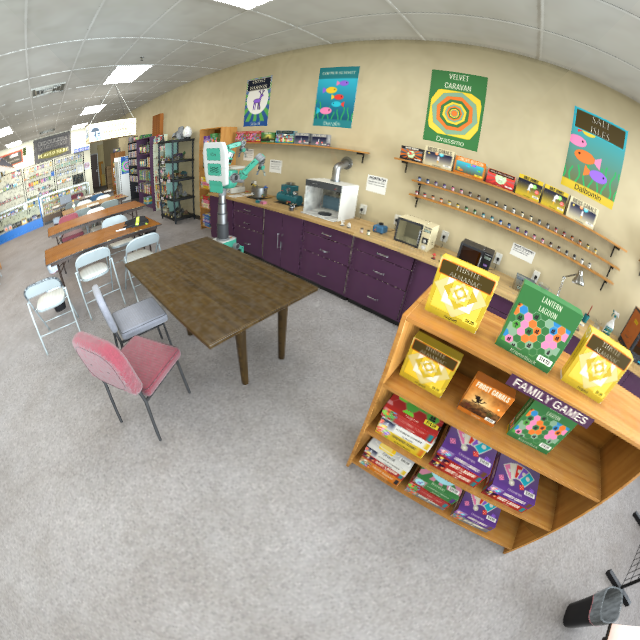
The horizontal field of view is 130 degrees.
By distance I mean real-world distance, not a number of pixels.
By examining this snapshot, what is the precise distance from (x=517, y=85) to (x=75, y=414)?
4.852 metres

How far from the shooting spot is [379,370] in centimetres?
245.3

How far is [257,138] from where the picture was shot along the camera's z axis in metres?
3.574

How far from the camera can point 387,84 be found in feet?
7.601

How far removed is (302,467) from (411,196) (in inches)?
111.55

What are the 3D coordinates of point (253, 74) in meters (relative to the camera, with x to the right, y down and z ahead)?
(-1.055, -3.896, 3.199)

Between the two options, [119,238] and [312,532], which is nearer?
[312,532]

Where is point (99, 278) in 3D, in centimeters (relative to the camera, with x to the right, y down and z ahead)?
(-325.5, -61.3, 325.2)

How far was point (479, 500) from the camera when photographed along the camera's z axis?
1.266m

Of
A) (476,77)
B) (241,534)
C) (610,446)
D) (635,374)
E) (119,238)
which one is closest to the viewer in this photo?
(610,446)

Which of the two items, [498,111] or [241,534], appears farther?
[498,111]

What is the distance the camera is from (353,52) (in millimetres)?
2290

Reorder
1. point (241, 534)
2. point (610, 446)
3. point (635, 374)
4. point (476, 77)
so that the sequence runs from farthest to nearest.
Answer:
point (476, 77) → point (635, 374) → point (241, 534) → point (610, 446)

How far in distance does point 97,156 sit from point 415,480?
19.074 meters

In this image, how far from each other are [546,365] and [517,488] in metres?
0.723

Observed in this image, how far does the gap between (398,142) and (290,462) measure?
320.9 centimetres

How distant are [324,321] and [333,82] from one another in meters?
2.995

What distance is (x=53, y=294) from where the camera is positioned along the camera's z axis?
2033mm

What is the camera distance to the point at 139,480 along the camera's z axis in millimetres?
1335

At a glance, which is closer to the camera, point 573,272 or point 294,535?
point 294,535

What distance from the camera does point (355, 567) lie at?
111.7 centimetres

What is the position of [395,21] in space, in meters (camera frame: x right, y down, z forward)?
(0.720, -2.847, 1.531)

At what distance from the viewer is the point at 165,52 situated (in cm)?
221.0
